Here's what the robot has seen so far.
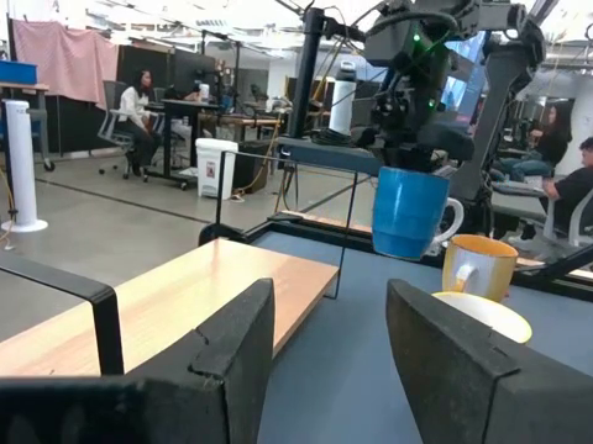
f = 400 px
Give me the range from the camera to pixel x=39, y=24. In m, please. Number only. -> 3.57
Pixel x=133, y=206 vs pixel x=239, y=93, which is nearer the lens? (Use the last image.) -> pixel x=133, y=206
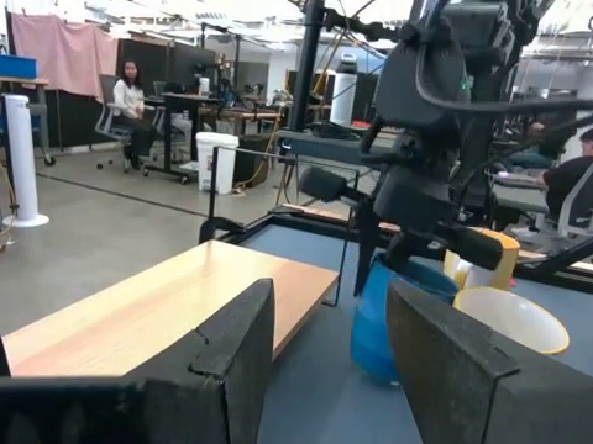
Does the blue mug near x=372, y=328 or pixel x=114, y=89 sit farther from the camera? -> pixel x=114, y=89
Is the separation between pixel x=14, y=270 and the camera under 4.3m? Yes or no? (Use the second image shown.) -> yes
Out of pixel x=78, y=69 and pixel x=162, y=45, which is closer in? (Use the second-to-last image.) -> pixel x=78, y=69
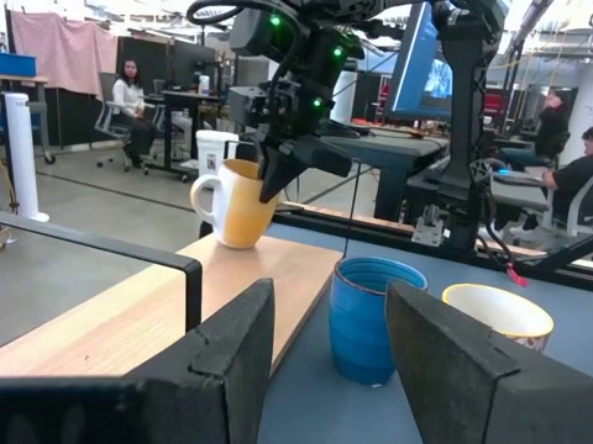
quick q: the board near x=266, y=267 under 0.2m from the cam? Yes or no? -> no
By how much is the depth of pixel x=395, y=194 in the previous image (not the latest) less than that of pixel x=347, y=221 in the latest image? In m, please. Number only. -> 0.51
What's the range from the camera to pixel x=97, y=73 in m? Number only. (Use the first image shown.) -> 3.89
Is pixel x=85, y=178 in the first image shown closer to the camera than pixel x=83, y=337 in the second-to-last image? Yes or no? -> no
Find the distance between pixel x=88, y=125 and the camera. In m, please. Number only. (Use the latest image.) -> 4.44
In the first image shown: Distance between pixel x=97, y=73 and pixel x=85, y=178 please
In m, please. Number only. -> 1.07
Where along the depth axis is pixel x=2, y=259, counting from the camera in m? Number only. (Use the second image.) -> 2.19
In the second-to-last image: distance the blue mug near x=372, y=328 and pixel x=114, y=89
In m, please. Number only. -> 4.06
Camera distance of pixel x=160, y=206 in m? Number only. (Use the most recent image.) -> 3.29
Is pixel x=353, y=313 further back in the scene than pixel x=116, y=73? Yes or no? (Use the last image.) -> no
